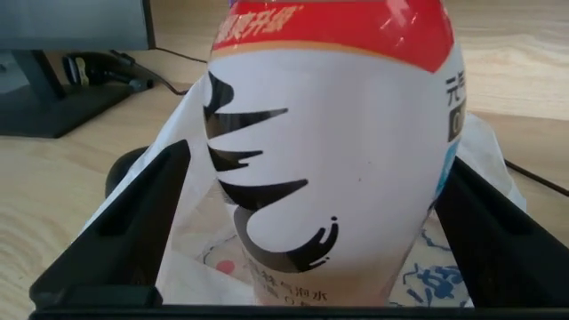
Q1. Estimate how far from the lens the surface at [35, 58] is. Roughly is fine. Write numbers in words.
A1. Forty-five centimetres

Q2. Next: the surface at [476, 224] or the white shopping bag at [197, 187], which is closer to the camera?
A2. The surface at [476, 224]

Q3. More than 8.8 centimetres between the camera and the surface at [450, 283]? Return a boolean.
A3. True

Q4. Give the 3D distance separating the surface at [46, 140] and the white shopping bag at [197, 187]. Roughly is fine. Write numbers in words.
A4. Thirty-two centimetres

